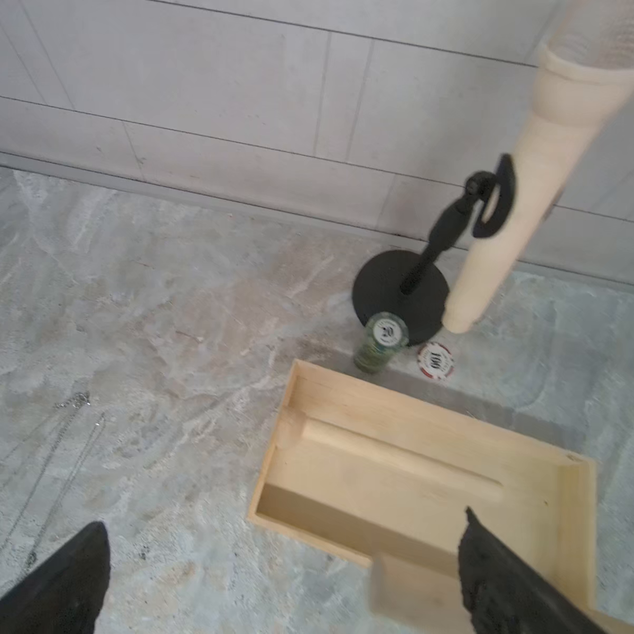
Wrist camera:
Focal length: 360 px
measured fingertip distance to the black round-based stand located at (378, 296): 14.0 in
